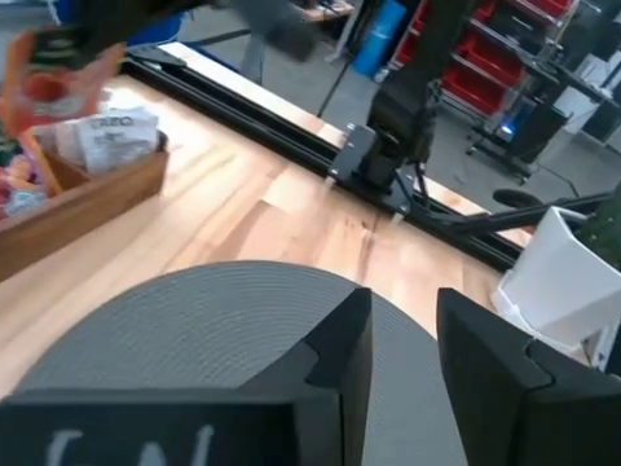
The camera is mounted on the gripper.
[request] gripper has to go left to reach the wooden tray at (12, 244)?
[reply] yes
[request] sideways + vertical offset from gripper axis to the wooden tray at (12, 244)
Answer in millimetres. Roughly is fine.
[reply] left 248 millimetres, down 44 millimetres
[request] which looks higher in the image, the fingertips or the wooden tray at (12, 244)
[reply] the wooden tray at (12, 244)
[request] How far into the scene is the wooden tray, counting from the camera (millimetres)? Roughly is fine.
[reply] 277 millimetres
